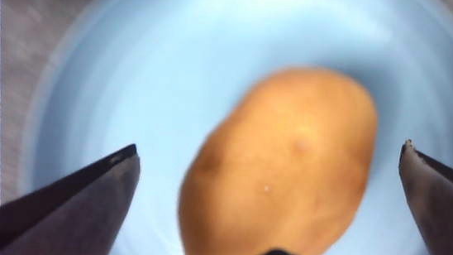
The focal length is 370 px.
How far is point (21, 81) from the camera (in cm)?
19.7
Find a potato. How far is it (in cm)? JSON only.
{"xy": [276, 178], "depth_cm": 11.7}
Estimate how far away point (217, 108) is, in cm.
18.1
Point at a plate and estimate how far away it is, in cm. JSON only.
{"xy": [228, 8], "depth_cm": 18.6}
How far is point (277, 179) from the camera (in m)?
0.117
